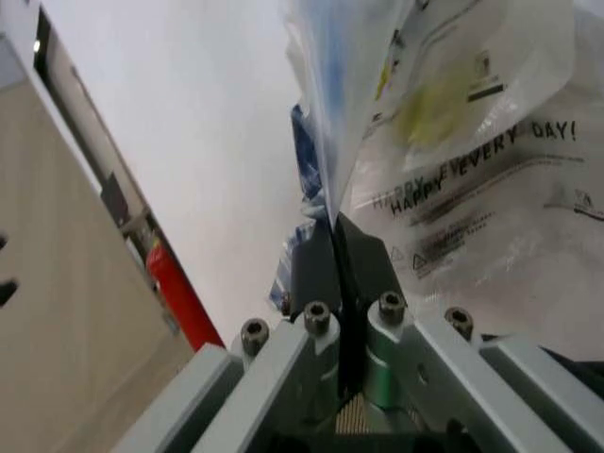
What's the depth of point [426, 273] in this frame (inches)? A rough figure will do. 15 in
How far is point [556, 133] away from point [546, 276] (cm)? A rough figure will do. 13 cm
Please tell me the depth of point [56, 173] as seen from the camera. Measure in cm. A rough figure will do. 184 cm
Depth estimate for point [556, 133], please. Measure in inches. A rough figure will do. 11 in
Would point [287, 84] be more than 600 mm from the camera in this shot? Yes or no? no
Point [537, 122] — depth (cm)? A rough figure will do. 28 cm
